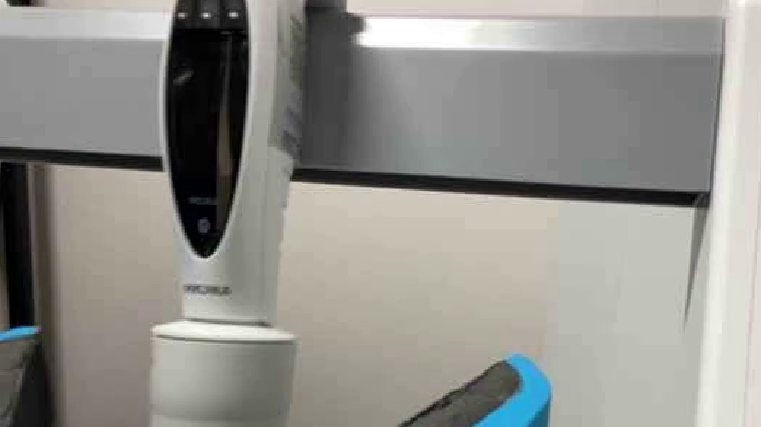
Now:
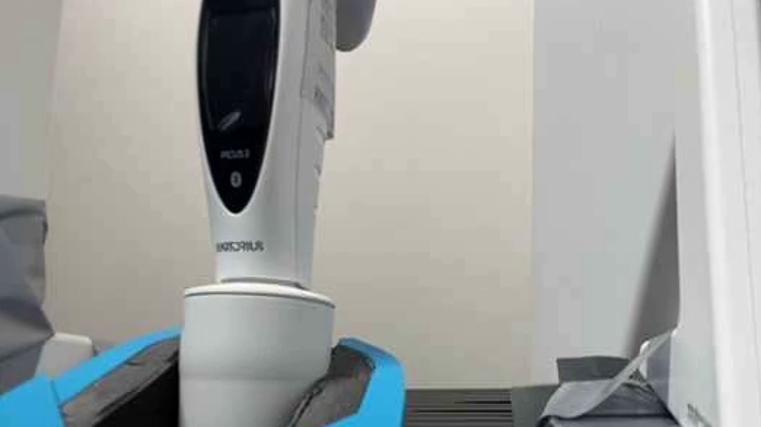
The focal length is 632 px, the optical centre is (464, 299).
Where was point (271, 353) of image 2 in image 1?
moved
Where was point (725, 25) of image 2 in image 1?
out of view
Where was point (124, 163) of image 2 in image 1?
[150, 189]
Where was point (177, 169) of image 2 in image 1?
hidden
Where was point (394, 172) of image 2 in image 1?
[419, 231]
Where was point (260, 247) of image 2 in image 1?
moved
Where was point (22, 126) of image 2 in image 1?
out of view
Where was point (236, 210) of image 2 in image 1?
moved
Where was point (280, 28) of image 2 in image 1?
moved
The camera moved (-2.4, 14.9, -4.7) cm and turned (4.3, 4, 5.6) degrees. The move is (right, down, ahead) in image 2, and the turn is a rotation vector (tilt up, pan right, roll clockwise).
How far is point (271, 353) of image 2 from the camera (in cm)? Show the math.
In image 1: it moved, so can't triangulate
Depth ≈ 10.7 cm
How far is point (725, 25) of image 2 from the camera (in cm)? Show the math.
In image 1: out of view, so can't triangulate
Depth ≈ 20.3 cm
